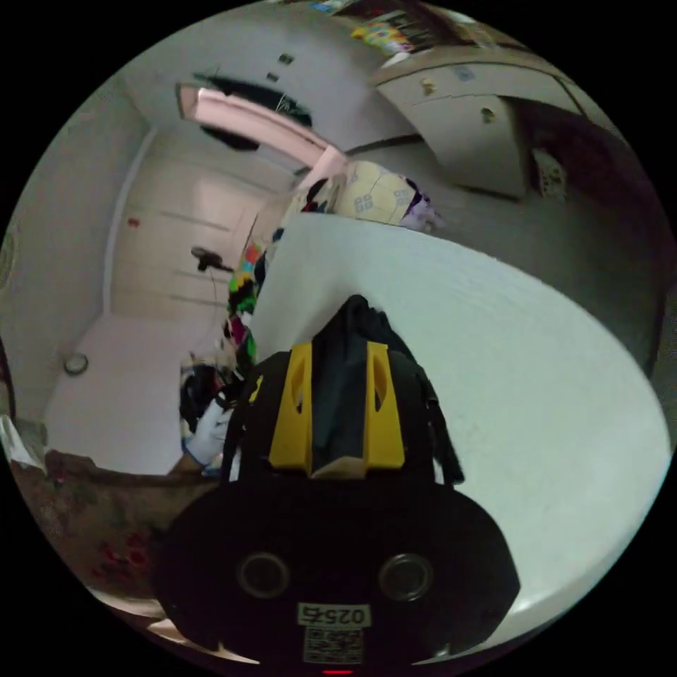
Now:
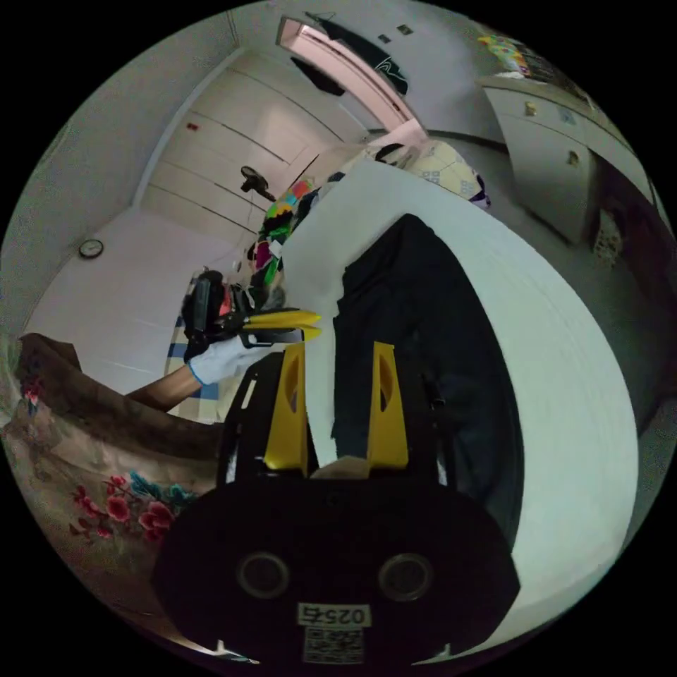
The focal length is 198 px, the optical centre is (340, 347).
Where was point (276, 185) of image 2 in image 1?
[229, 255]
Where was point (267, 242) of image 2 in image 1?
[238, 317]
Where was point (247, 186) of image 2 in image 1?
[203, 265]
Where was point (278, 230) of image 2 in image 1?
[244, 301]
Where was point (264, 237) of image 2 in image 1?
[233, 312]
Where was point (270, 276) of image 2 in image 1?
[252, 347]
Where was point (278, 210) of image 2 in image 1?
[239, 281]
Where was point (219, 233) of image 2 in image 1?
[193, 316]
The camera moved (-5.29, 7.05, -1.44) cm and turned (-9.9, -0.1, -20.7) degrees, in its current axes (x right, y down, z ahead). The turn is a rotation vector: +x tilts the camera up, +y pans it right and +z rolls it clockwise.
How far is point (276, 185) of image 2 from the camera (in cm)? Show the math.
Match in image 1: (229, 255)
Lens distortion: too large to triangulate
Depth by eye ≈ 228.3 cm
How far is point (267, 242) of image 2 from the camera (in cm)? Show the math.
Match in image 1: (238, 317)
Lens distortion: too large to triangulate
Depth by eye ≈ 128.0 cm
